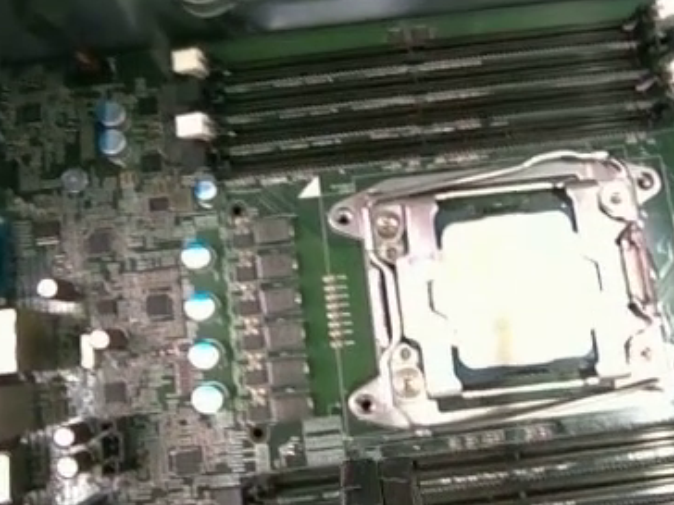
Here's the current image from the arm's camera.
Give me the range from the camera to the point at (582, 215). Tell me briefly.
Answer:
The point at (582, 215) appears at a camera distance of 22.1 centimetres.
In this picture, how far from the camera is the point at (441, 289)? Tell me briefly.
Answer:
The point at (441, 289) has a depth from the camera of 21.8 centimetres.
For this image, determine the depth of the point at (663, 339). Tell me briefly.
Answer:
From where the picture was taken, the point at (663, 339) is about 22.2 centimetres away.
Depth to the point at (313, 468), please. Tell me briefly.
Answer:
From where the picture was taken, the point at (313, 468) is about 21.5 centimetres away.
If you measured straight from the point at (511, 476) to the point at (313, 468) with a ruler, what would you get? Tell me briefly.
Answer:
A string stretched from the point at (511, 476) to the point at (313, 468) would measure 5.7 centimetres.
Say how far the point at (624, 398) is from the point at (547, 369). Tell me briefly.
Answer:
The real-world distance between the point at (624, 398) and the point at (547, 369) is approximately 2.6 centimetres.
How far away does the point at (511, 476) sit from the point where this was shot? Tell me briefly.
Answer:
The depth of the point at (511, 476) is 21.5 centimetres.
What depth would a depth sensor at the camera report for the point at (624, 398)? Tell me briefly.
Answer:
From where the picture was taken, the point at (624, 398) is about 21.9 centimetres away.
